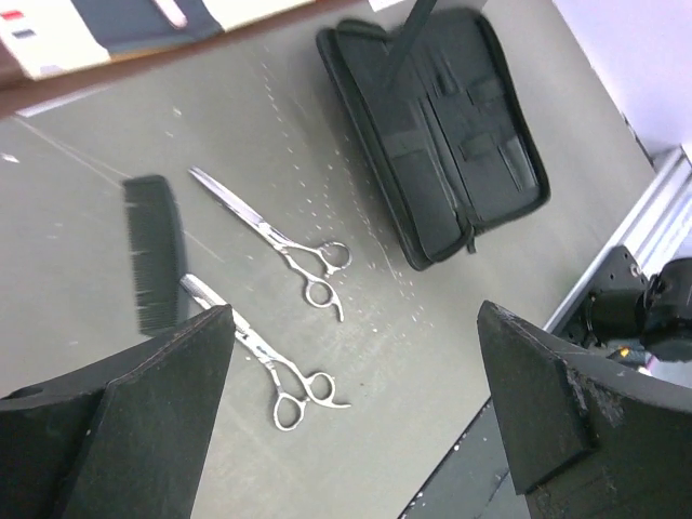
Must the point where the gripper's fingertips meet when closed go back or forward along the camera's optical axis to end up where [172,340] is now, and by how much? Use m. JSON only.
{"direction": "back", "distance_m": 0.041}

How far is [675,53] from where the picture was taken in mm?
529

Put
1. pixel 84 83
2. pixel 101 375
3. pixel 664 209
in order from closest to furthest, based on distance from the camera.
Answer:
pixel 101 375
pixel 84 83
pixel 664 209

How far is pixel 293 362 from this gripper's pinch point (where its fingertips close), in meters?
0.207

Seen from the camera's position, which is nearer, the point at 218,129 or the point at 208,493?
the point at 208,493

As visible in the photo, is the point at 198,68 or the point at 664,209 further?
the point at 664,209

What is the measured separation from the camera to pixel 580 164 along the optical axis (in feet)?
1.682

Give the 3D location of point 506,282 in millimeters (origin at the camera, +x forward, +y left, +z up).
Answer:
(442, -162, -24)

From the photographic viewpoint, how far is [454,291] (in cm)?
41.4

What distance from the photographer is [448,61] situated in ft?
1.405

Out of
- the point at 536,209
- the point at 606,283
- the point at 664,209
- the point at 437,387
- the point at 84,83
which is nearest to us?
the point at 84,83

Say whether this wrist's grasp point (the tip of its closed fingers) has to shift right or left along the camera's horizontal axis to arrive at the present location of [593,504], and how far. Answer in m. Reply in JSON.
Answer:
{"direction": "right", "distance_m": 0.044}

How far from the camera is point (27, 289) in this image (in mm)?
274

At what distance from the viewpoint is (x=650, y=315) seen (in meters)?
0.383

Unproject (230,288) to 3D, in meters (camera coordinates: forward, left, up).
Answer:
(0.327, 0.094, -0.022)

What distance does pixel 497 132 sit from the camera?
44.2cm

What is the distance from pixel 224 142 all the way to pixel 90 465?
303 mm

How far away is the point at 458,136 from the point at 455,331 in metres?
0.194

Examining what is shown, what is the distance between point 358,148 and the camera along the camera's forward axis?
1.252 ft

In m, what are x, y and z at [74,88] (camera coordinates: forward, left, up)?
(0.298, 0.198, 0.123)

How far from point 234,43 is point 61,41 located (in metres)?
0.124

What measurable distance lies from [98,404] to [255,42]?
358mm

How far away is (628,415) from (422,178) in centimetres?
34.8

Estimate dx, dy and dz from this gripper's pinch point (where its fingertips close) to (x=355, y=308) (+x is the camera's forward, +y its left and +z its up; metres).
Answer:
(0.218, -0.002, -0.023)

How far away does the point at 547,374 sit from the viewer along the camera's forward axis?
9.5 centimetres

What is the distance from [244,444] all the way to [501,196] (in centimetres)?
33.4

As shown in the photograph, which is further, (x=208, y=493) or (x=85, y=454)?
(x=208, y=493)
